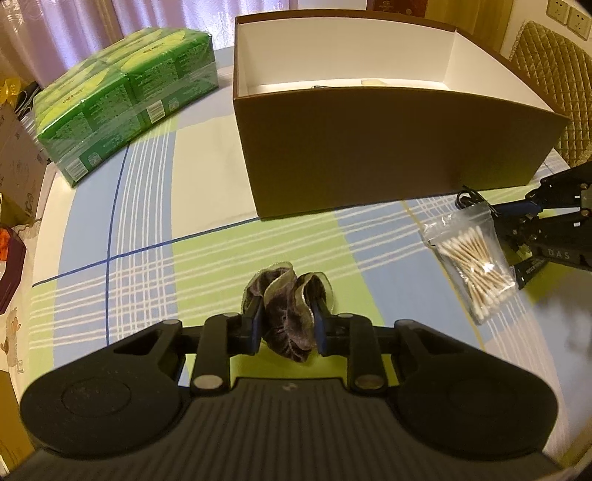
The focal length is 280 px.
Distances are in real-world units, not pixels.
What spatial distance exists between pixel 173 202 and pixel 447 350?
0.256 metres

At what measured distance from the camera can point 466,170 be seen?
8.48 inches

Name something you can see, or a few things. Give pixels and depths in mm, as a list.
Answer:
- cotton swabs [477, 263]: 184 mm
- brown cloth [287, 307]: 132 mm
- box [370, 148]: 184 mm

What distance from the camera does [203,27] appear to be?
102.1 cm

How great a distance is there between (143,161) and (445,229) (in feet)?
1.098

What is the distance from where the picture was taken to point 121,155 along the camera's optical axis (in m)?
0.302

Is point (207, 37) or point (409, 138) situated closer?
point (409, 138)

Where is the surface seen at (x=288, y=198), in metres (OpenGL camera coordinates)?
(-0.001, 0.029, -0.219)

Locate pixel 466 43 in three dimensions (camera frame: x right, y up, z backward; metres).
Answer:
(0.269, 0.290, -0.274)

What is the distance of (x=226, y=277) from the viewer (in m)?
0.212

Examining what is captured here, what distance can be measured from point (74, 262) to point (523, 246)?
0.463 m

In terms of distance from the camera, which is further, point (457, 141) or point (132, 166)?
point (132, 166)

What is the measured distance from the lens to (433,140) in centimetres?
18.1

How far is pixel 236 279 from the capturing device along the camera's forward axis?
212 millimetres

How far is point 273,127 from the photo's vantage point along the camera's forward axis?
0.159 m

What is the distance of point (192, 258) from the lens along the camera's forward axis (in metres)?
0.223

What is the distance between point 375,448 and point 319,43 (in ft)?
1.348

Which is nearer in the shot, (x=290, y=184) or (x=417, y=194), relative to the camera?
(x=290, y=184)
